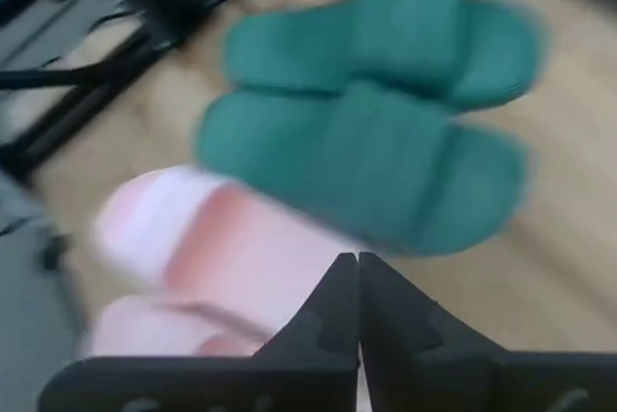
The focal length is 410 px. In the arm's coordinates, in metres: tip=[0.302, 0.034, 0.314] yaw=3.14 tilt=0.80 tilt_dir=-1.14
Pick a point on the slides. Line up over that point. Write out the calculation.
Slides: at (361, 130)
Spot straight below the gripper: (465, 323)
Offset right in the picture ≈ -0.036 m
Offset up in the picture ≈ 0.113 m
Picture right, in the arm's axes = (cos(yaw), sin(yaw)) = (cos(3.14), sin(3.14)) = (-1.000, 0.002)
Picture up, in the arm's axes = (-sin(yaw), cos(yaw)) = (-0.002, -1.000)
Move = offset right * picture right + offset up * picture up = -0.036 * (-1.000, 0.002) + 0.113 * (-0.002, -1.000) = (0.036, -0.113) m
Goal = tip + move = (0.302, 0.034) + (0.036, -0.113) = (0.338, -0.079) m
Length of the move = sqrt(0.036^2 + (-0.113)^2) = 0.119 m
Lined up already (within 0.02 m)? 0.119 >= 0.02, so no
